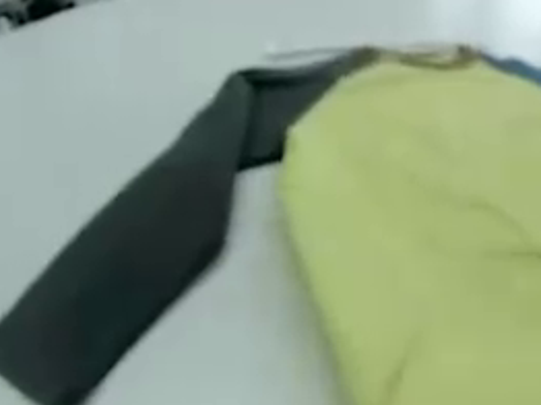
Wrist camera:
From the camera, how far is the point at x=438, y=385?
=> Roughly 15.7 cm from the viewpoint.
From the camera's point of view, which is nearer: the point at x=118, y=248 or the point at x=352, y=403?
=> Looks like the point at x=352, y=403.
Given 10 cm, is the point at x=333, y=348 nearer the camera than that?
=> No.
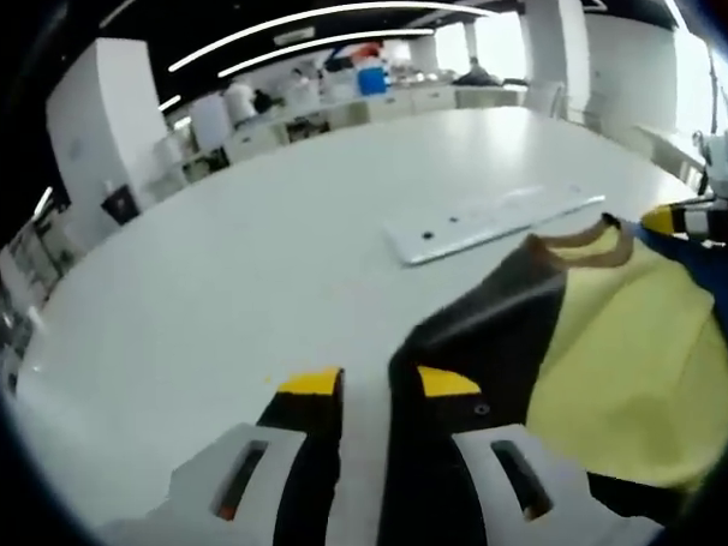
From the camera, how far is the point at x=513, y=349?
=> Roughly 11.8 cm from the viewpoint.
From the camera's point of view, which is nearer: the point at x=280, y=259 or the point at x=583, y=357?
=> Looks like the point at x=583, y=357.
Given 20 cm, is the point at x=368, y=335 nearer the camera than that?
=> Yes.
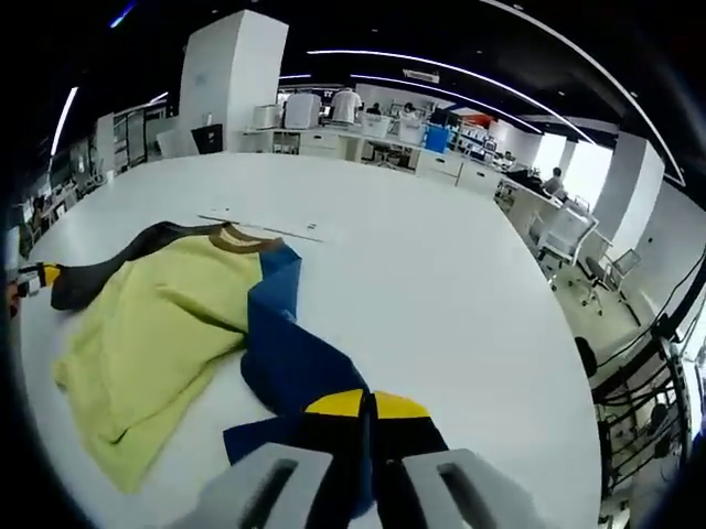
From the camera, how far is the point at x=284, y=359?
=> Roughly 15.6 cm from the viewpoint.
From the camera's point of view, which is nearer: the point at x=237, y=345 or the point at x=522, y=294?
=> Looks like the point at x=237, y=345.
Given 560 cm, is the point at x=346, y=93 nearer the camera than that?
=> Yes.
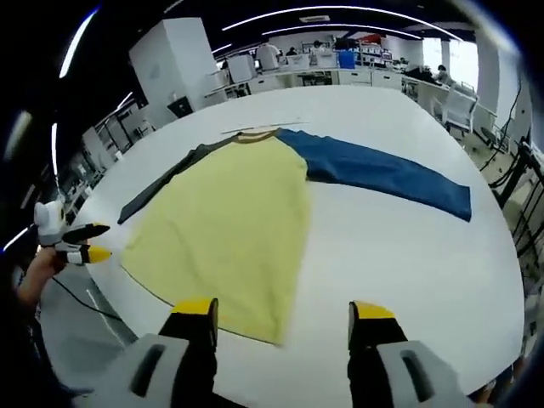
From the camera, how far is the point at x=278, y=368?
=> Roughly 12.8 cm from the viewpoint.
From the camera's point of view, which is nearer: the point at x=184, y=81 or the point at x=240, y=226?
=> Looks like the point at x=240, y=226.
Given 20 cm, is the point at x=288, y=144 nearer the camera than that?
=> No.
